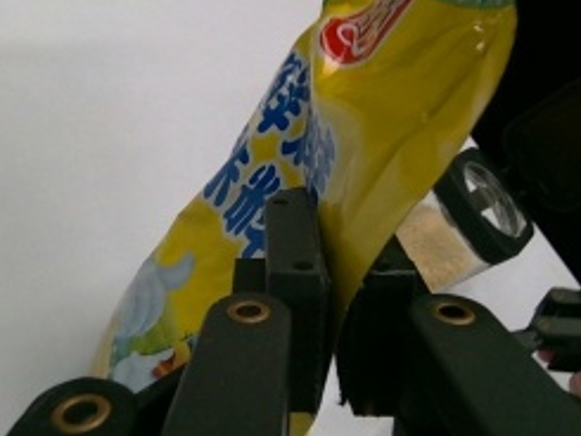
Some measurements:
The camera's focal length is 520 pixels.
distant one of the point at (126, 88), the point at (499, 295): The point at (499, 295).
Euclidean the point at (157, 186)–the point at (162, 55): 10.6 centimetres.
the point at (13, 119) depth estimate: 24.3 centimetres.
measured distance the point at (1, 422) to the point at (13, 119): 14.1 centimetres.
distance camera to the point at (157, 186): 27.9 centimetres.
dist the point at (136, 169) to the point at (126, 88): 5.8 centimetres.
the point at (1, 422) z-depth: 17.8 centimetres.
